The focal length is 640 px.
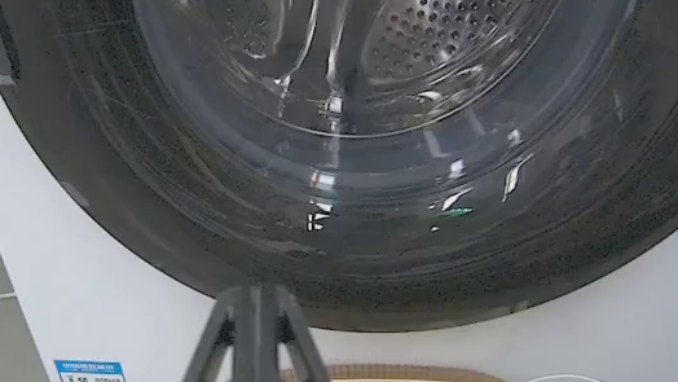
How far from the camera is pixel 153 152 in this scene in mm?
435

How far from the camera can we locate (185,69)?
0.448 m

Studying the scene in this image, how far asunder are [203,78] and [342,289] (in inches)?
7.13

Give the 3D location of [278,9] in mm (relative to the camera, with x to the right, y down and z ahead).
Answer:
(-42, -122, 444)

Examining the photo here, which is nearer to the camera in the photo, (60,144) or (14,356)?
(60,144)

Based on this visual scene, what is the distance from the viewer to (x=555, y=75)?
456mm

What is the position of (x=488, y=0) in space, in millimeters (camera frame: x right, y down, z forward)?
(96, -123, 441)

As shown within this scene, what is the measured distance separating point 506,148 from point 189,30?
9.30 inches

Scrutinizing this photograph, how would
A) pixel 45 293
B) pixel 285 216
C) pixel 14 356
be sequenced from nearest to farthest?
1. pixel 285 216
2. pixel 45 293
3. pixel 14 356

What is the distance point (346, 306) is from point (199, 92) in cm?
18.9

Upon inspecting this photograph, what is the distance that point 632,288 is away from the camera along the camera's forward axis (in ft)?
1.709

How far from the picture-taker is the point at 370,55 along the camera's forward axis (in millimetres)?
462

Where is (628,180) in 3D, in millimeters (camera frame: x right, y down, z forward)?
(180, -5, 420)

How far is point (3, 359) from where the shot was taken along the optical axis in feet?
2.523

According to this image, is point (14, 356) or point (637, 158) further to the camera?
point (14, 356)

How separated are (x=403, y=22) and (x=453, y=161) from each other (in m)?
0.107

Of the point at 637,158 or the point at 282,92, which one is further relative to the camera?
the point at 282,92

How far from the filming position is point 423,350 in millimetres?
562

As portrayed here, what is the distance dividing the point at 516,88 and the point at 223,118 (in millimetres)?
209

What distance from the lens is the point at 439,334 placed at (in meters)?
0.550

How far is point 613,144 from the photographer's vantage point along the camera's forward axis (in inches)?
16.24

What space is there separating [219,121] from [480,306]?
23.4 centimetres

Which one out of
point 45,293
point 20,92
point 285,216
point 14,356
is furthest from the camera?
point 14,356
